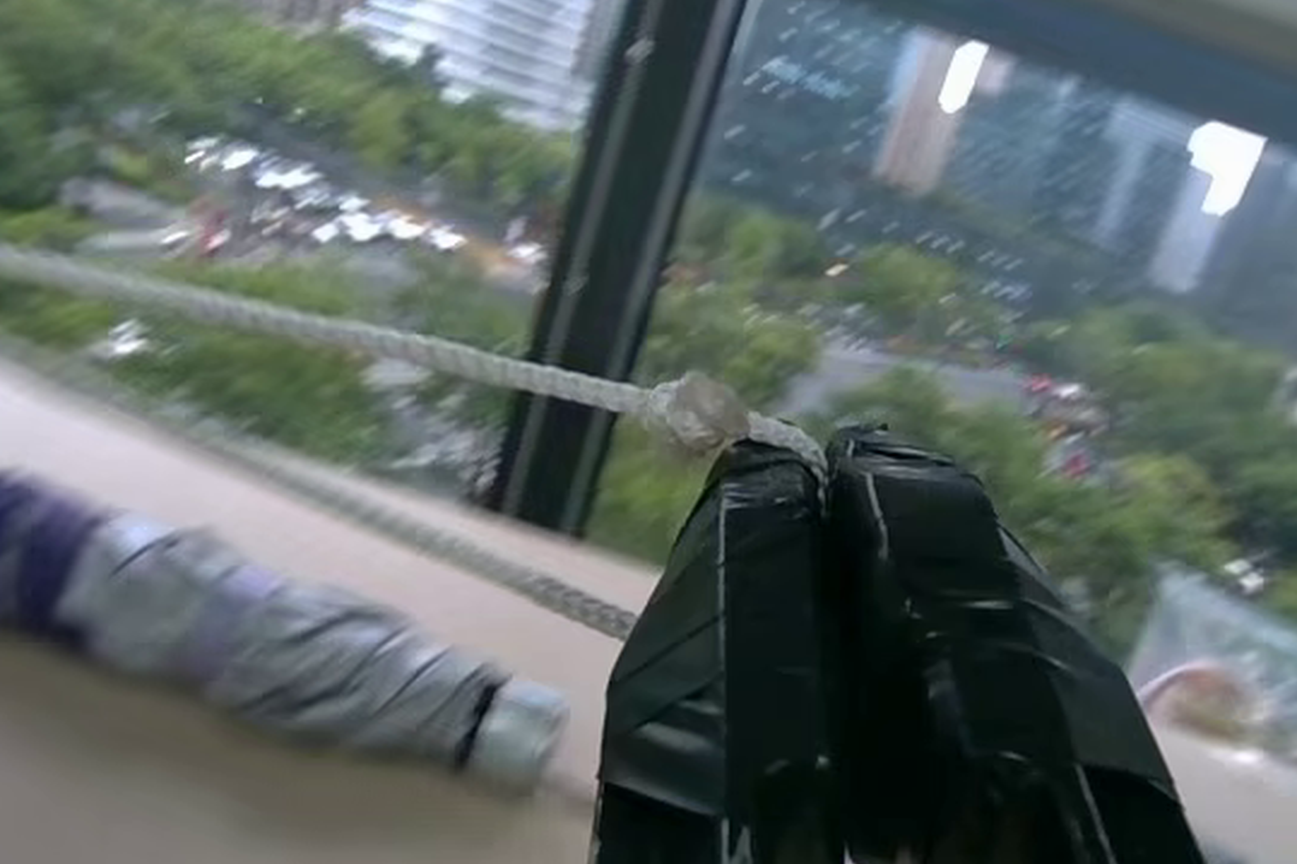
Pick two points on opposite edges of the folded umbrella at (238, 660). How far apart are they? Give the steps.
Real size ≈ 5.0 cm
Edges: (220, 710), (271, 572)
Size in the image = √((271 − 220)² + (710 − 572)²) = 147 px
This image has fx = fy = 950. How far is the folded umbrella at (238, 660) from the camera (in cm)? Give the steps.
Depth = focal length × real size ÷ size in the image = 950 × 5.0 ÷ 147 = 32.3 cm
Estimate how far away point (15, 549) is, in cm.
32.7
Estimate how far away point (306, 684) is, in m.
0.325
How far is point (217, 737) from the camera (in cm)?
32.0
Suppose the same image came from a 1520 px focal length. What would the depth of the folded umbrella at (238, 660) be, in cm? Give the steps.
Depth = focal length × real size ÷ size in the image = 1520 × 5.0 ÷ 147 = 51.7 cm
